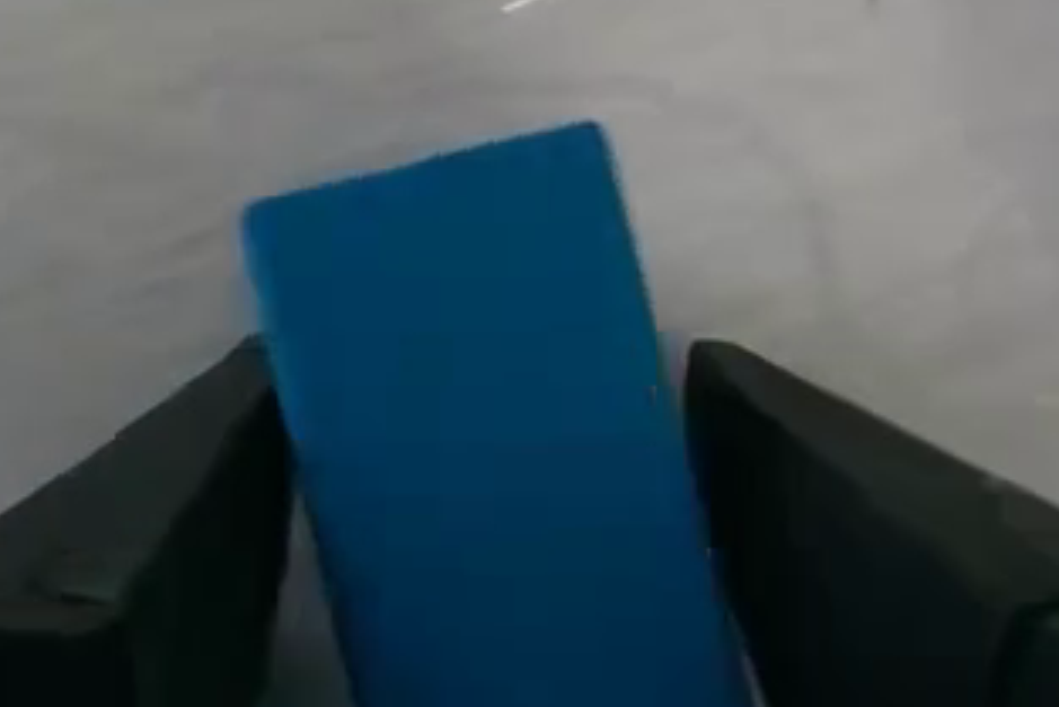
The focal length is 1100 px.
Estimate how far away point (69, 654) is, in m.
0.05
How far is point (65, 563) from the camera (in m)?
0.06
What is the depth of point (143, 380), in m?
0.11
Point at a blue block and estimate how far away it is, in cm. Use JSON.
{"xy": [539, 651], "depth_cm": 8.2}
